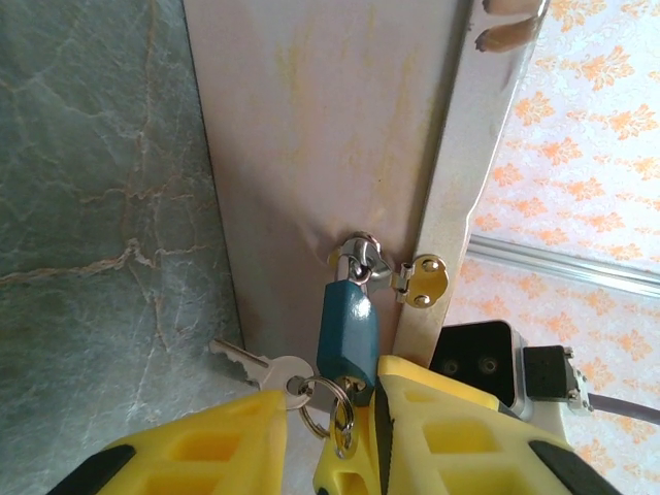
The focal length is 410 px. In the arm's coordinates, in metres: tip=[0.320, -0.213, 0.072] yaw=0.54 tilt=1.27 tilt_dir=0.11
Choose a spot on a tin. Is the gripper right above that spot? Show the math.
Tin: pixel (309, 124)
Going straight down, the gripper lands at: (110, 325)
Error right in the picture ≈ 0.060 m
Error up in the picture ≈ 0.032 m
Picture right, in the arm's axes = (cos(yaw), sin(yaw)) = (cos(0.54), sin(0.54)) = (0.858, 0.514)
Picture up, in the arm's axes = (-sin(yaw), cos(yaw)) = (-0.514, 0.858)
Move = error right × picture right + error up × picture up = 0.060 × (0.858, 0.514) + 0.032 × (-0.514, 0.858) = (0.035, 0.058) m
New position = tip + move = (0.320, -0.213) + (0.035, 0.058) = (0.355, -0.155) m
Length of the move = √(0.035² + 0.058²) = 0.068 m
Lined up (within 0.02 m)? 0.068 ≥ 0.02, so no
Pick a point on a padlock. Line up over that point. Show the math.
Padlock: pixel (345, 330)
Going straight down, the gripper lands at: (110, 325)
Error right in the picture ≈ 0.017 m
Error up in the picture ≈ 0.003 m
Picture right, in the arm's axes = (cos(yaw), sin(yaw)) = (cos(0.54), sin(0.54)) = (0.858, 0.514)
Picture up, in the arm's axes = (-sin(yaw), cos(yaw)) = (-0.514, 0.858)
Move = error right × picture right + error up × picture up = 0.017 × (0.858, 0.514) + 0.003 × (-0.514, 0.858) = (0.013, 0.011) m
New position = tip + move = (0.320, -0.213) + (0.013, 0.011) = (0.333, -0.202) m
Length of the move = √(0.013² + 0.011²) = 0.017 m
Lined up before moving (within 0.02 m)? 0.017 < 0.02, so yes
